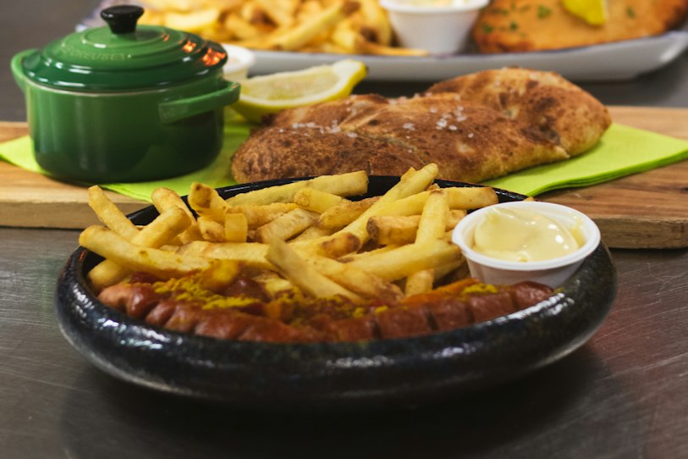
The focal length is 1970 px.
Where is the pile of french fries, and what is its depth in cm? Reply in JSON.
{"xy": [293, 235], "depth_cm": 91.1}
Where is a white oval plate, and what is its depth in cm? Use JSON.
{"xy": [466, 63], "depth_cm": 123.7}
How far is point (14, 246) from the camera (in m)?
1.030
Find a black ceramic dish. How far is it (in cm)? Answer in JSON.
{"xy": [335, 359], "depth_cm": 79.9}
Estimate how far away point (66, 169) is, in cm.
106.7
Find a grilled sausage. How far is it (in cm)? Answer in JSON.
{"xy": [326, 320], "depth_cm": 82.6}
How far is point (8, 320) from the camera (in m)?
0.939
